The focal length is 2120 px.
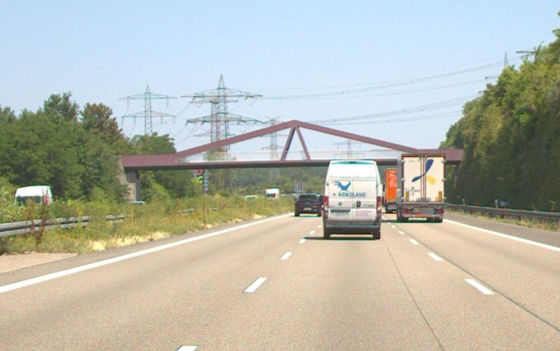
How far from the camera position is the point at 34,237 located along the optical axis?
53077 millimetres

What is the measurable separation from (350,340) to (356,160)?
165 ft

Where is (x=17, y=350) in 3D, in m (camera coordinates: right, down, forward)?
(-2.53, 1.68, 20.55)

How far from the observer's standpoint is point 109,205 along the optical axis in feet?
224

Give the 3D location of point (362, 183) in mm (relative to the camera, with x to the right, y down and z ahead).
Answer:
(2823, 265, 72349)

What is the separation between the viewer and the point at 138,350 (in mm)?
20694

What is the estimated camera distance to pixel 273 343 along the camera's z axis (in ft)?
71.3

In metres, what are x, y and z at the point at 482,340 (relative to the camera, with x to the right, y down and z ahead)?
(2.13, 1.73, 22.27)

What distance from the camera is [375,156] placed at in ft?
238

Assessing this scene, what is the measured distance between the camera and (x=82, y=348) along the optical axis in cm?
2069

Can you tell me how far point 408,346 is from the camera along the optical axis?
834 inches

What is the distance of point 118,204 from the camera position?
7217 centimetres

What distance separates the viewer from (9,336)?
2252cm
